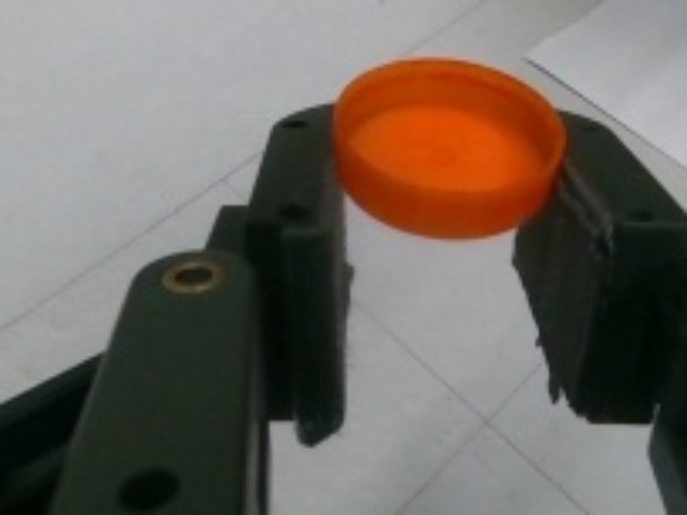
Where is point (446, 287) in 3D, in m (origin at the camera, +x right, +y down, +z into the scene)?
(0.025, 0.007, 0.178)

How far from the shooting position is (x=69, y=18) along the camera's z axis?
231 millimetres

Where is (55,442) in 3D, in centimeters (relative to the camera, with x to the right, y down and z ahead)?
(-2.9, 1.9, 7.7)

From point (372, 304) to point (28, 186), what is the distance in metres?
0.096

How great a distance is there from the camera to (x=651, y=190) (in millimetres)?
88

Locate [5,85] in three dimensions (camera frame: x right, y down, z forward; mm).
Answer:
(-98, -50, 216)

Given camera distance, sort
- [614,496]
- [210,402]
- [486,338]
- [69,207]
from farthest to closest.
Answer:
1. [69,207]
2. [486,338]
3. [614,496]
4. [210,402]

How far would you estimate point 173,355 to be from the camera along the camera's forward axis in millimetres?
68

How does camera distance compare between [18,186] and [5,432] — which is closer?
[5,432]

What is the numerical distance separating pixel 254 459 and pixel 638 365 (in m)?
0.051

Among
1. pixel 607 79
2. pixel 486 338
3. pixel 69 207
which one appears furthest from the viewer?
pixel 607 79

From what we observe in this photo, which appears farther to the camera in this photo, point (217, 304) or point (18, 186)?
point (18, 186)

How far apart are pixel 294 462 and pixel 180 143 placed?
3.75 inches

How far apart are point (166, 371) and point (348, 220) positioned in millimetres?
125

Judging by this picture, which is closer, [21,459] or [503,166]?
[21,459]

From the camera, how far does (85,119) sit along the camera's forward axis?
20.9 cm

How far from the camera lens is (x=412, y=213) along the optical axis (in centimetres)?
9.6

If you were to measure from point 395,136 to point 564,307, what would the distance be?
35mm

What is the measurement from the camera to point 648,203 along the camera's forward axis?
0.085 m

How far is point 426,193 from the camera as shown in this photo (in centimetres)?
9.4

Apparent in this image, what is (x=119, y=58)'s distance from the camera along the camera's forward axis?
0.221 m

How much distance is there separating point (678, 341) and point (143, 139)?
0.527 ft

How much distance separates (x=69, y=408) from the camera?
3.07 inches
